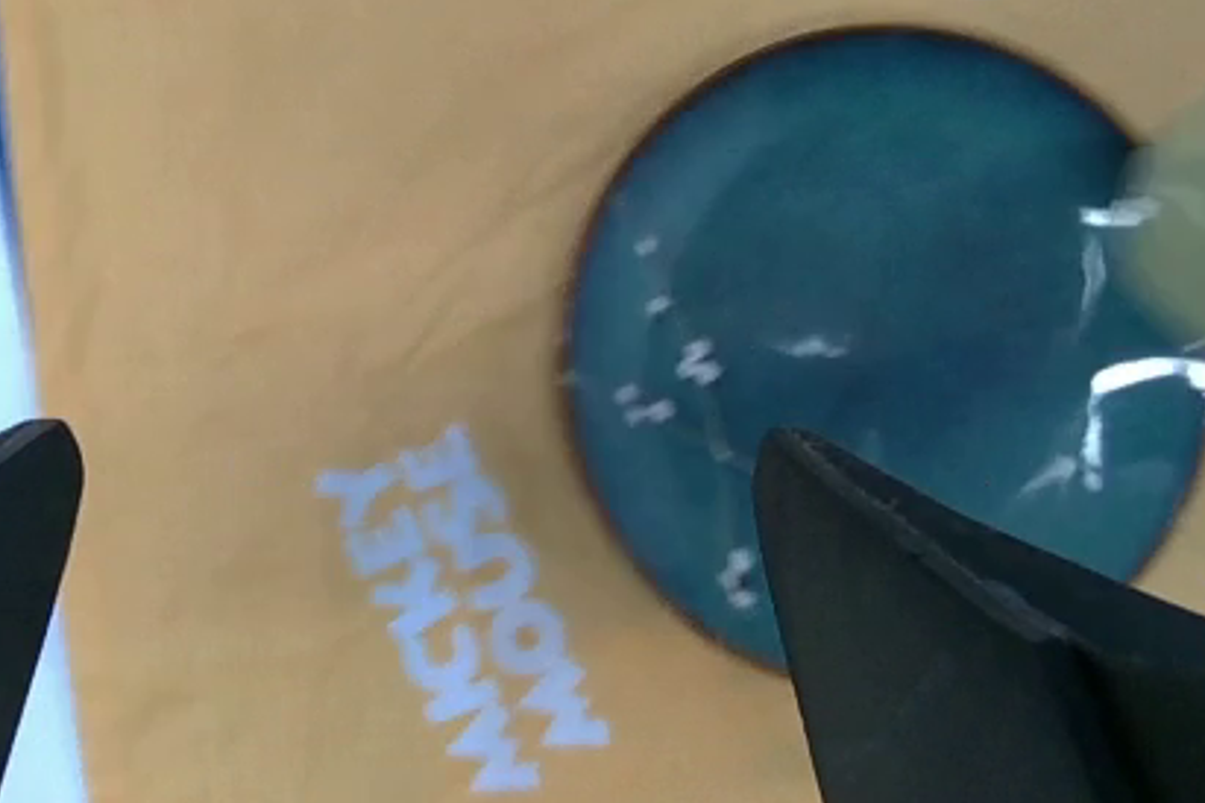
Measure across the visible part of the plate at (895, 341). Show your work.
True size ≈ 18.8 cm
Opposite edges: (571, 410), (1119, 270)
Apparent size = √((1119 - 571)² + (410 - 270)²) = 566 px
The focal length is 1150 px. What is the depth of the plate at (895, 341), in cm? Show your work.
Distance = focal length × true size / apparent size = 1150 × 18.8 / 566 = 38.2 cm
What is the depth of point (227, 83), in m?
0.381
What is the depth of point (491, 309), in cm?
38.2
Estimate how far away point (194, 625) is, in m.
0.381
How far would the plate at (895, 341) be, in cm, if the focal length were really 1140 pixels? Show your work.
Distance = focal length × true size / apparent size = 1140 × 18.8 / 566 = 37.9 cm
